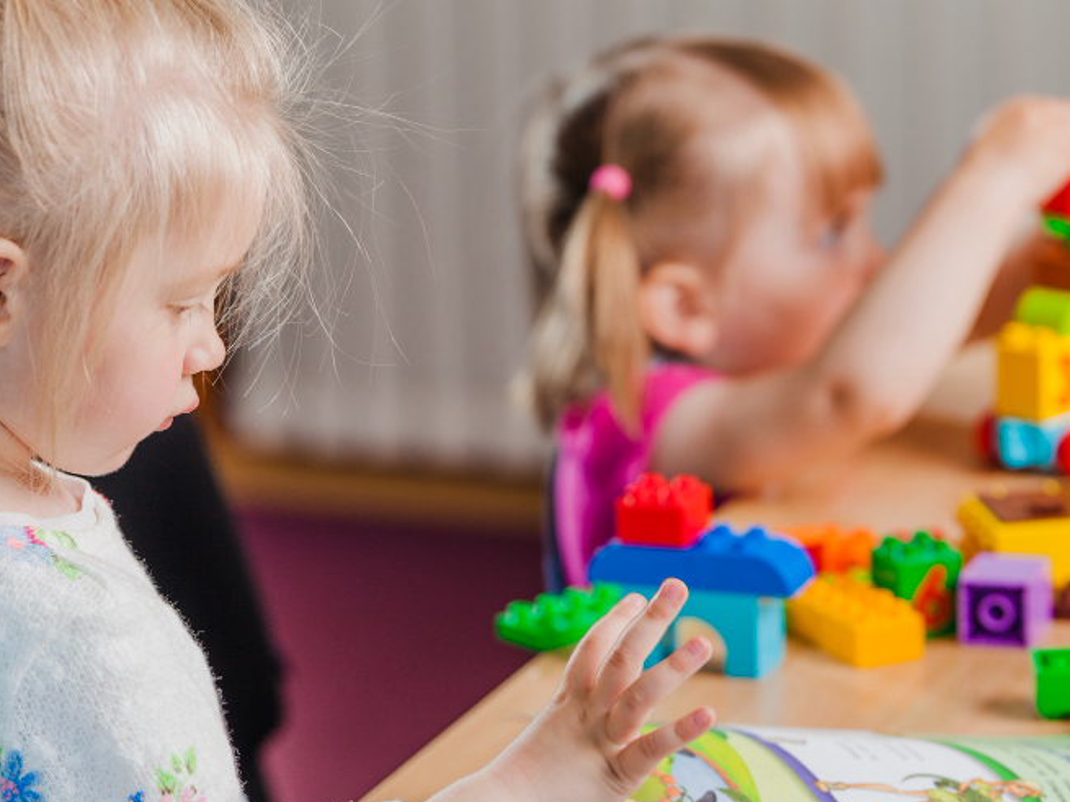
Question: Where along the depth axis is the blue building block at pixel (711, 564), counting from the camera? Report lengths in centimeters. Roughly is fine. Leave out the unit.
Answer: 82

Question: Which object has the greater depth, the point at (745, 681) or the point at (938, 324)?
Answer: point at (938, 324)

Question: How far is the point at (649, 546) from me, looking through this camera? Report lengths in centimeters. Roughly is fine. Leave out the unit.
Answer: 83

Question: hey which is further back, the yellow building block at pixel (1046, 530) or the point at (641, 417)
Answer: point at (641, 417)

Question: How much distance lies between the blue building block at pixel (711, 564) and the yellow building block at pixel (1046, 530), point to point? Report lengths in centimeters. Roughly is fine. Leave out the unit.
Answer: 14

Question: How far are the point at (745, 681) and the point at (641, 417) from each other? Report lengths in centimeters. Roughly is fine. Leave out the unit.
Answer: 28

